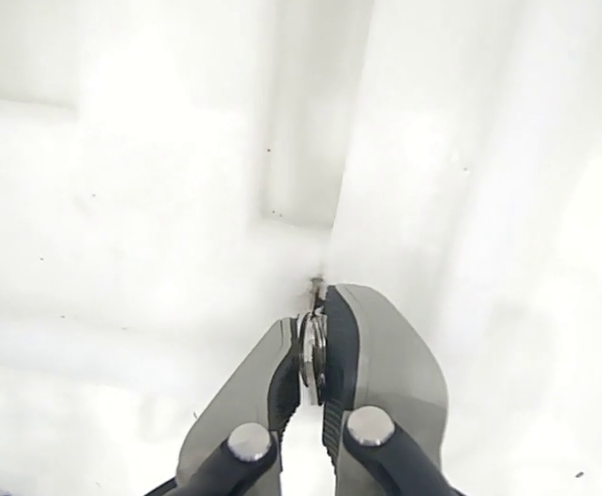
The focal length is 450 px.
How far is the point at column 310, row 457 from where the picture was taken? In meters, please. About 0.19 m
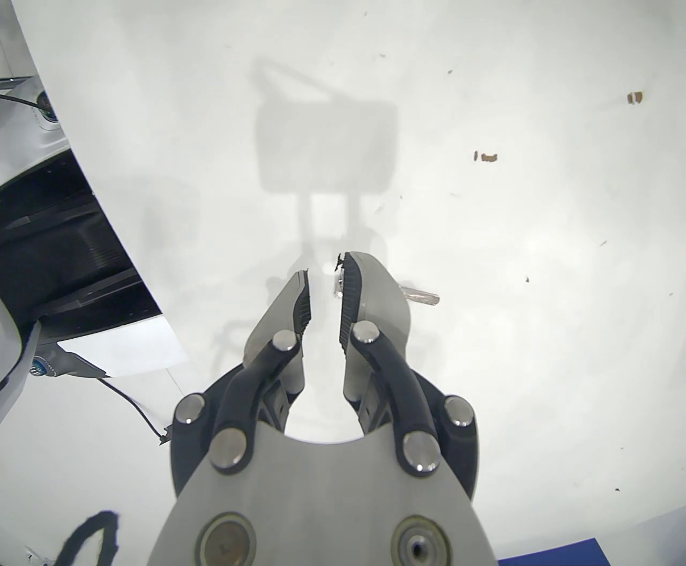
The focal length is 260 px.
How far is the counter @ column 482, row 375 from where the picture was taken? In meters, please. About 0.18 m
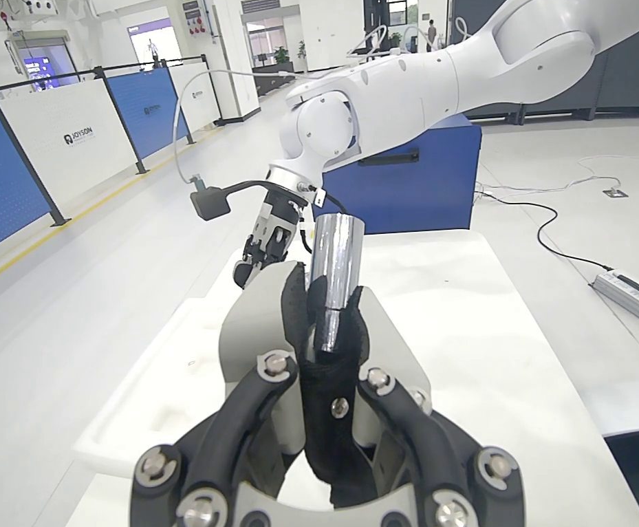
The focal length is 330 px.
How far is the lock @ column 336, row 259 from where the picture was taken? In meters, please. About 0.13 m
